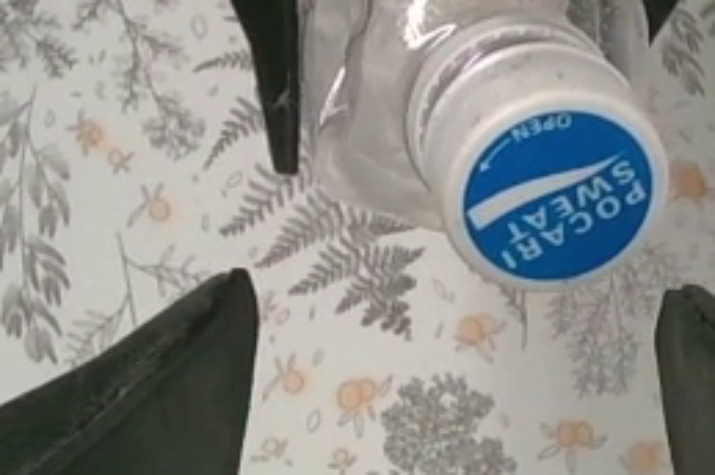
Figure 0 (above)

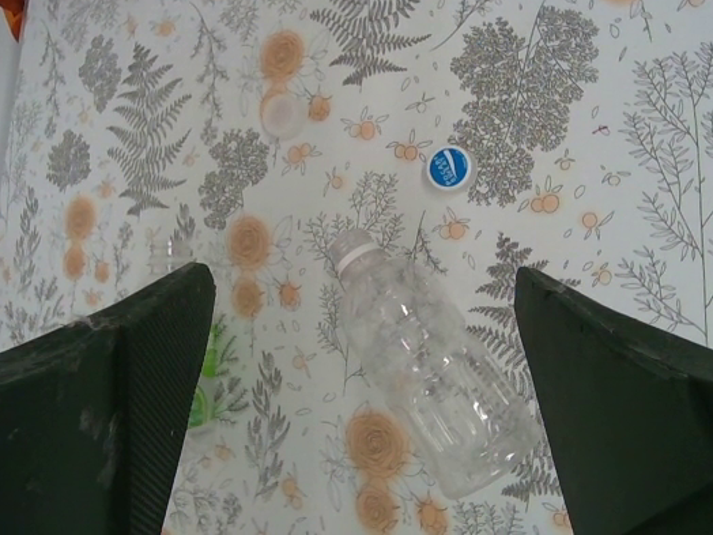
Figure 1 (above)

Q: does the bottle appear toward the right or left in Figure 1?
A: right
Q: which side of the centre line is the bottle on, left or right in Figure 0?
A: right
